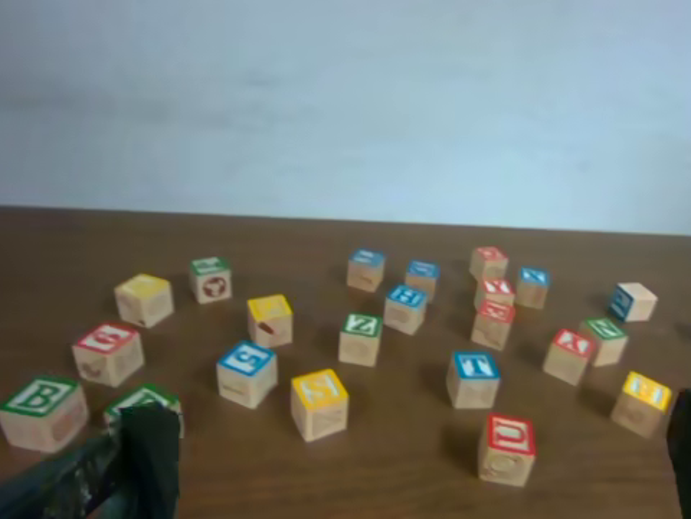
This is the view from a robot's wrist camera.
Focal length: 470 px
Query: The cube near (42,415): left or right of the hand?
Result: Left.
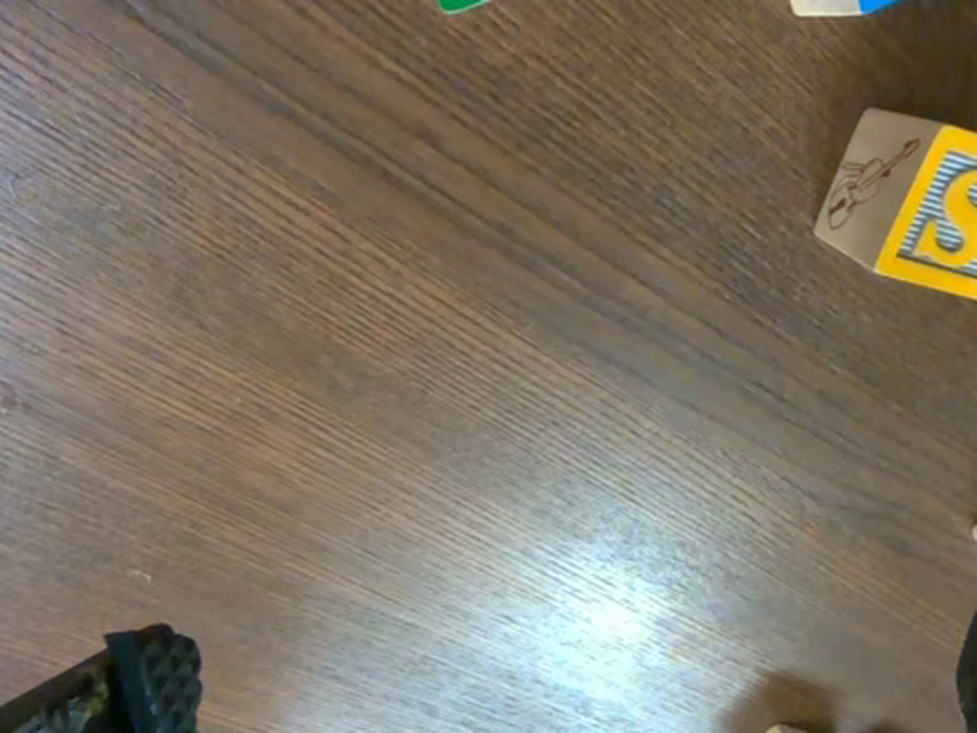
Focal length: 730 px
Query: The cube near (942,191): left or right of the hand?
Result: Right.
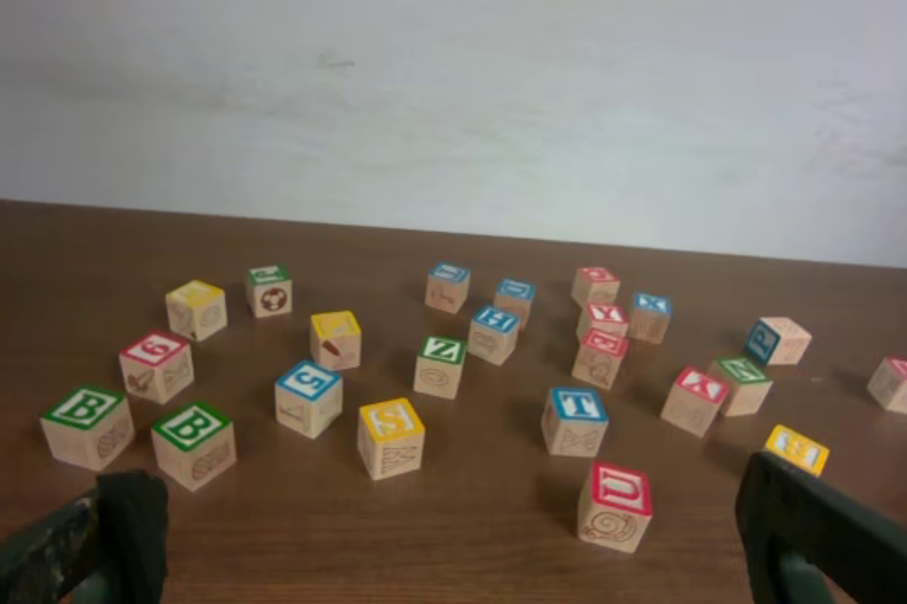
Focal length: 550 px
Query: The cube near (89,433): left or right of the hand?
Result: Left.
